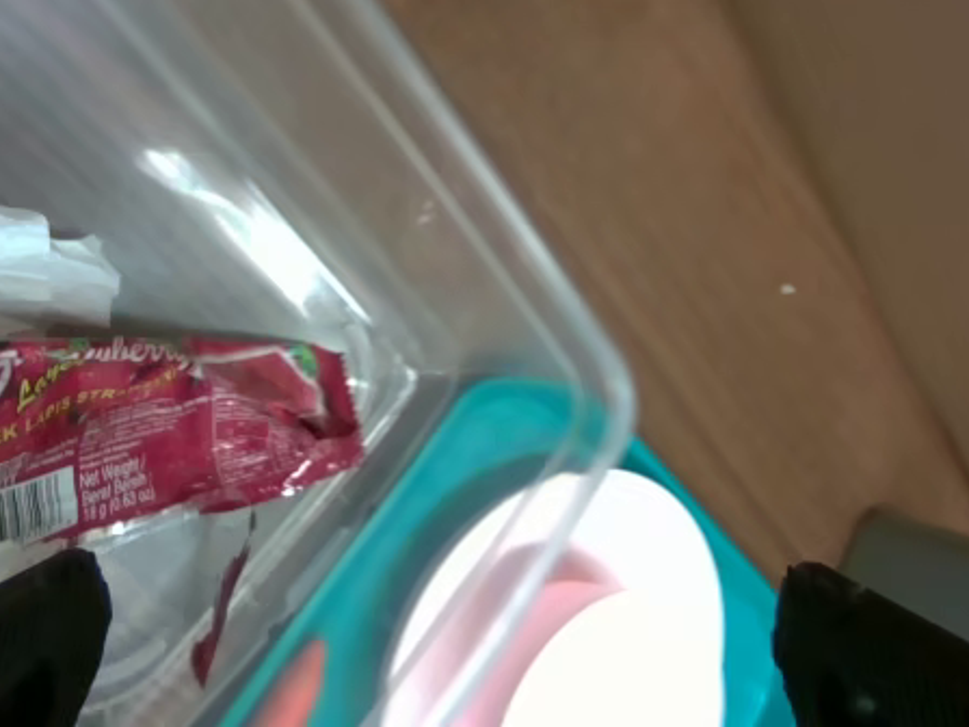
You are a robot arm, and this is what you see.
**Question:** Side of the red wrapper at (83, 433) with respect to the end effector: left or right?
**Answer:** left

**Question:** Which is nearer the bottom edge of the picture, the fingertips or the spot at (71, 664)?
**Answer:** the spot at (71, 664)

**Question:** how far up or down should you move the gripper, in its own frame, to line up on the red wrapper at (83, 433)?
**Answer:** down: 1.2 in

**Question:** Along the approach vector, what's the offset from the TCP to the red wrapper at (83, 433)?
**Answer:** 3.3 in

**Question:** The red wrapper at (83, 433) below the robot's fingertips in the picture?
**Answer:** no

